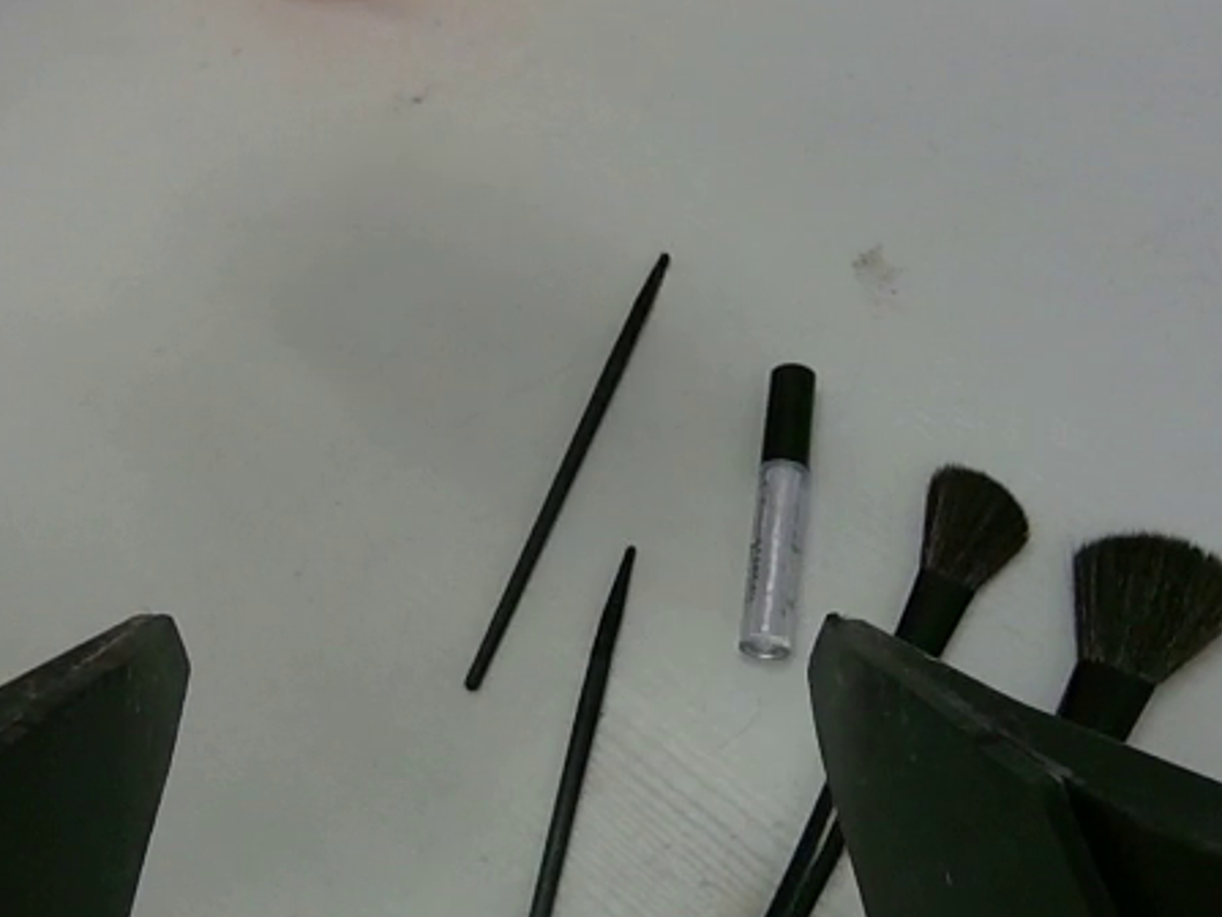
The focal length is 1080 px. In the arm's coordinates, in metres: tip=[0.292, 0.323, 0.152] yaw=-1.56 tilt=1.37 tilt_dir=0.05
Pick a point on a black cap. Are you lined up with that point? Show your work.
Black cap: pixel (792, 383)
Spot straight below the gripper: (603, 852)
Error right in the picture ~ 0.063 m
Error up in the picture ~ 0.130 m
Picture right, in the arm's axes = (cos(yaw), sin(yaw)) = (cos(-1.56), sin(-1.56)) = (0.011, -1.000)
Picture up, in the arm's axes = (-sin(yaw), cos(yaw)) = (1.000, 0.011)
Move = error right * picture right + error up * picture up = 0.063 * (0.011, -1.000) + 0.130 * (1.000, 0.011) = (0.131, -0.062) m
Goal = tip + move = (0.292, 0.323) + (0.131, -0.062) = (0.423, 0.261) m
Distance to move = sqrt(0.131**2 + (-0.062)**2) = 0.145 m
Lined up (within 0.02 m)? 0.145 >= 0.02, so no
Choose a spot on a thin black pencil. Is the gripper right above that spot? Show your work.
Thin black pencil: pixel (653, 282)
Spot straight below the gripper: (603, 852)
Error right in the picture ~ 0.026 m
Error up in the picture ~ 0.183 m
Picture right, in the arm's axes = (cos(yaw), sin(yaw)) = (cos(-1.56), sin(-1.56)) = (0.011, -1.000)
Picture up, in the arm's axes = (-sin(yaw), cos(yaw)) = (1.000, 0.011)
Move = error right * picture right + error up * picture up = 0.026 * (0.011, -1.000) + 0.183 * (1.000, 0.011) = (0.183, -0.024) m
Goal = tip + move = (0.292, 0.323) + (0.183, -0.024) = (0.475, 0.299) m
Distance to move = sqrt(0.183**2 + (-0.024)**2) = 0.185 m
Lined up (within 0.02 m)? 0.185 >= 0.02, so no
